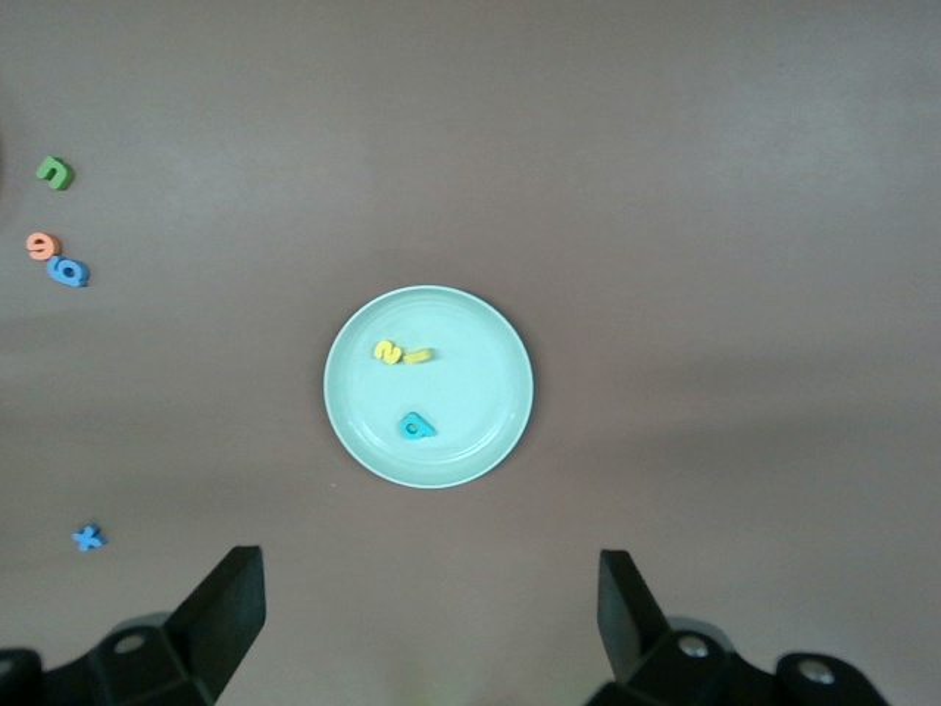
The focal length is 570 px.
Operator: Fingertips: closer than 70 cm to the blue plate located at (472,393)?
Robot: yes
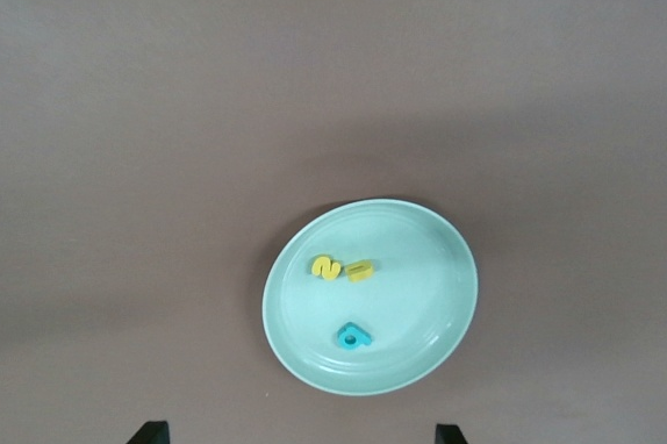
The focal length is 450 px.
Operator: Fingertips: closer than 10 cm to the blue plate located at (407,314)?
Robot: no
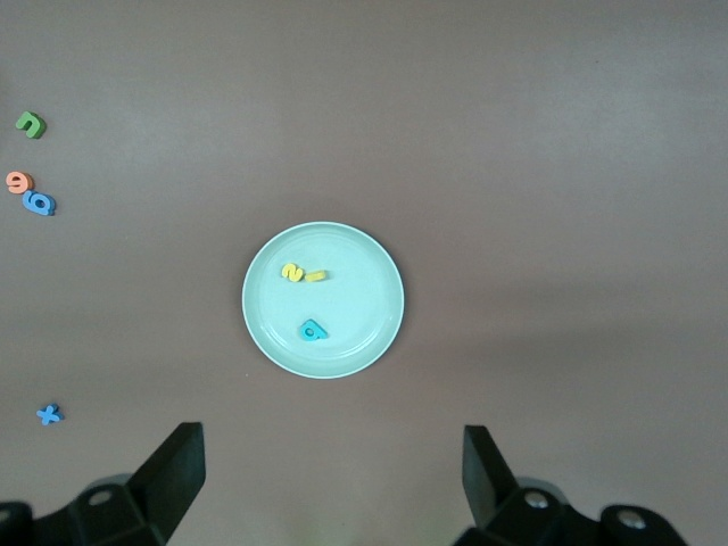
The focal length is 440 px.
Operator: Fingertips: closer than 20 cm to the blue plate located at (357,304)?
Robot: no
